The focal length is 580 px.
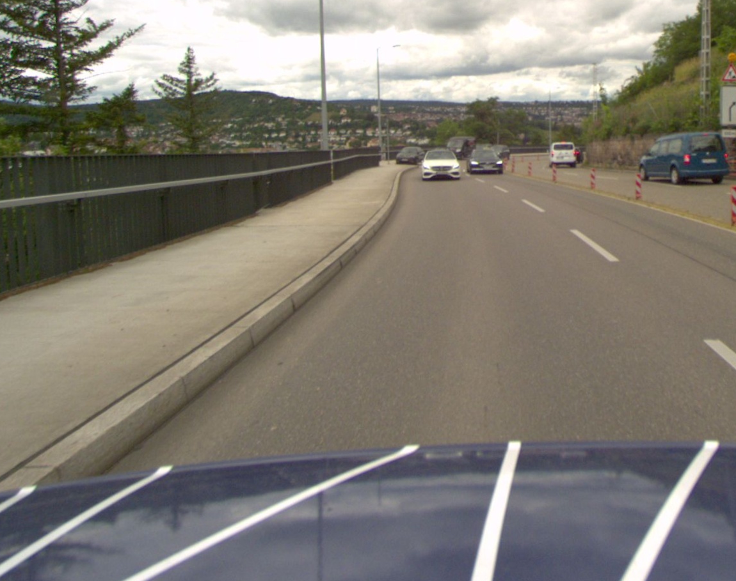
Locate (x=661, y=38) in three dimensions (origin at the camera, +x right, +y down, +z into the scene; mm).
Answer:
(25621, -21555, 44058)

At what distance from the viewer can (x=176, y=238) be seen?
9806 millimetres

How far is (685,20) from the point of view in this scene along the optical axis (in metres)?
42.3

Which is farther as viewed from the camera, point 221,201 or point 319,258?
point 221,201

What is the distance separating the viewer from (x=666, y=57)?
4342 centimetres

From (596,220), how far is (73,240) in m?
9.26

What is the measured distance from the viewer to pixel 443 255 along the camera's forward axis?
9.23 m

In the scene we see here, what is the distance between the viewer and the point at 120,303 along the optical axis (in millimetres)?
6741

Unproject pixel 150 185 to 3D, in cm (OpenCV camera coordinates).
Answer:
(-286, -151, 890)

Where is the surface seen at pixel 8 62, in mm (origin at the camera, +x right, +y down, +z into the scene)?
(-10251, -6867, 19257)

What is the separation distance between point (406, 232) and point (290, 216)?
3112 mm

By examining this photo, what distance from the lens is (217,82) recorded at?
25274mm

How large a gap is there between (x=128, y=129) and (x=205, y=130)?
11.6ft

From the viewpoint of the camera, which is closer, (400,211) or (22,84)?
(400,211)

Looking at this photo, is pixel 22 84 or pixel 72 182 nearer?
pixel 72 182

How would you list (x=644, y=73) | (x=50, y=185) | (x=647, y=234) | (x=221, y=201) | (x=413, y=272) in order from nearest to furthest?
(x=50, y=185)
(x=413, y=272)
(x=647, y=234)
(x=221, y=201)
(x=644, y=73)

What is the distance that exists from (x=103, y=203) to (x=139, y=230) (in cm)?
114

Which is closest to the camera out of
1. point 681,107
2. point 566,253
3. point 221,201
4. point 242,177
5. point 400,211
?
point 566,253

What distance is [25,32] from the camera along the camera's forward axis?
1875cm

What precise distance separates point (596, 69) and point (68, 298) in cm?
5002

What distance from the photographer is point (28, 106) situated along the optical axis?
777 inches

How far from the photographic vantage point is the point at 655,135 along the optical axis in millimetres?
26380

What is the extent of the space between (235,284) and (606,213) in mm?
9254
